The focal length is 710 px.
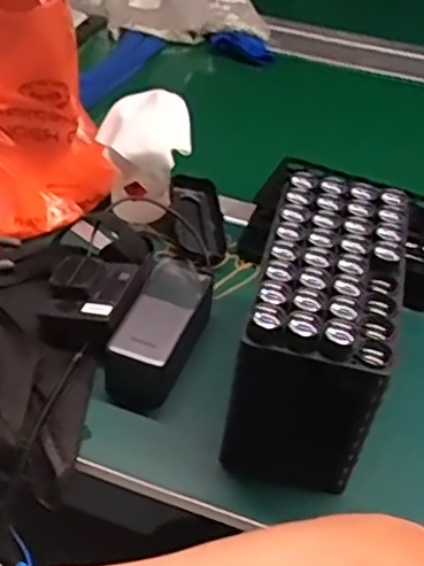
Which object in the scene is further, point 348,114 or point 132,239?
point 348,114

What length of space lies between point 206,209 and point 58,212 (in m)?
0.15

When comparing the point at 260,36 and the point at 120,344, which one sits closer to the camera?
the point at 120,344

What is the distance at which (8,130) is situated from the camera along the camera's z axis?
681 mm

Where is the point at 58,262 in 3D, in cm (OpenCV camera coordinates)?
(-14.5, -1.9, 66.5)

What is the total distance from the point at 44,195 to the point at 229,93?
0.53m

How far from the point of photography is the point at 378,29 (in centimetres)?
155.0

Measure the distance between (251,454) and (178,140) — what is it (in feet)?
1.05

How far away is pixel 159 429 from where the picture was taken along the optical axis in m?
0.56

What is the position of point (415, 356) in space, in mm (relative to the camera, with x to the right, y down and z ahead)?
(178, 66, 635)

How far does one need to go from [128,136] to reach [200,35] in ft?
1.50

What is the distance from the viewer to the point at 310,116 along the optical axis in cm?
119.2

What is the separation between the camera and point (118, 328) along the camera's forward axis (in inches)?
22.50

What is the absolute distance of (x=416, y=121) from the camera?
1098 millimetres

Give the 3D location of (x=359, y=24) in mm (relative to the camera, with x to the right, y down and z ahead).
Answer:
(303, -534, 1575)

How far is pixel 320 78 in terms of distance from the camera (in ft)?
3.53

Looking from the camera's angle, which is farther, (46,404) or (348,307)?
(46,404)

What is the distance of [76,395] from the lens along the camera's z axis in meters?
0.57

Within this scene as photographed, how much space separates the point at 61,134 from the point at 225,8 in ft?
1.71

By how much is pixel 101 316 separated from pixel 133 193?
0.641 ft

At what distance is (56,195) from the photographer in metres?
0.74

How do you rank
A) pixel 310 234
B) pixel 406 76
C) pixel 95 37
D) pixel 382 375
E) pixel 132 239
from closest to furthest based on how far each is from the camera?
pixel 382 375, pixel 310 234, pixel 132 239, pixel 406 76, pixel 95 37

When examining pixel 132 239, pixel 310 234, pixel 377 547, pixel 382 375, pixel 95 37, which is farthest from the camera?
pixel 95 37
